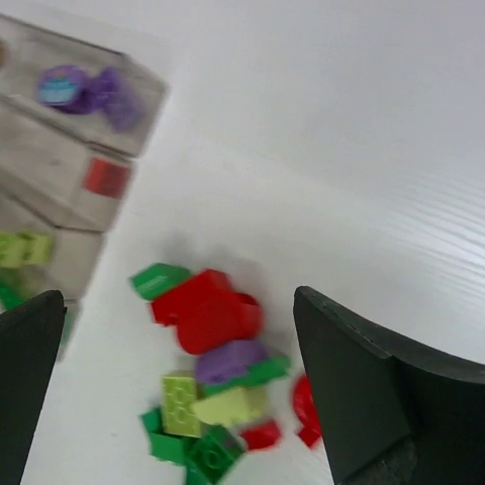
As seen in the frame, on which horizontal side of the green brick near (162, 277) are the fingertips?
right

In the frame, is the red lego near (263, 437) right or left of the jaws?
right

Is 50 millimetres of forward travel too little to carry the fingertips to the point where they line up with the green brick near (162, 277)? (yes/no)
yes

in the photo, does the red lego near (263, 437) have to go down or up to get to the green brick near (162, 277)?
up

